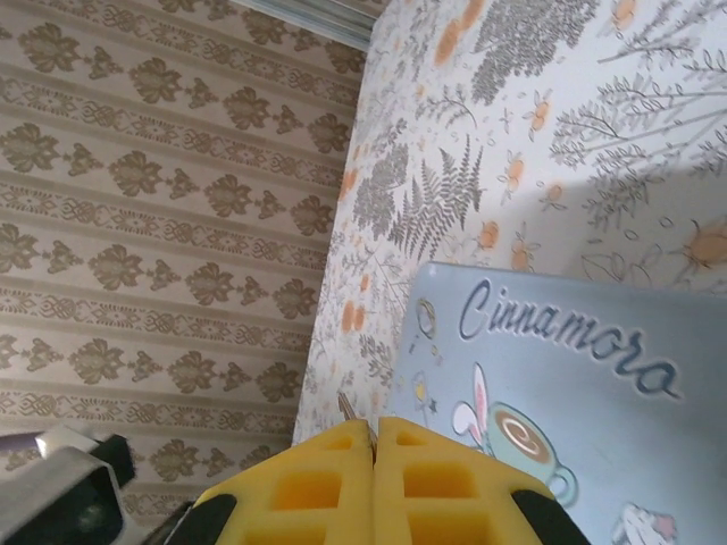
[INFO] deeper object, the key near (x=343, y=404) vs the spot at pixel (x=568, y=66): The key near (x=343, y=404).
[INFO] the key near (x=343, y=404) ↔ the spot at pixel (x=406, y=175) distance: 25.1 centimeters.
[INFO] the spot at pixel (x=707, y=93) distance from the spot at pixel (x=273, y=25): 68.6 centimeters.
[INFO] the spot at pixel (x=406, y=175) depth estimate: 44.0 centimeters.
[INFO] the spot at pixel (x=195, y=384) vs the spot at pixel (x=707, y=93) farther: The spot at pixel (x=195, y=384).
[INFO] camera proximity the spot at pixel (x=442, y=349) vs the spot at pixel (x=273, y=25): The spot at pixel (x=442, y=349).
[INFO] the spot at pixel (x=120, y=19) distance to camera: 63.4 centimeters.
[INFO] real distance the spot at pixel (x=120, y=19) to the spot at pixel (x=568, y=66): 65.7 centimeters.
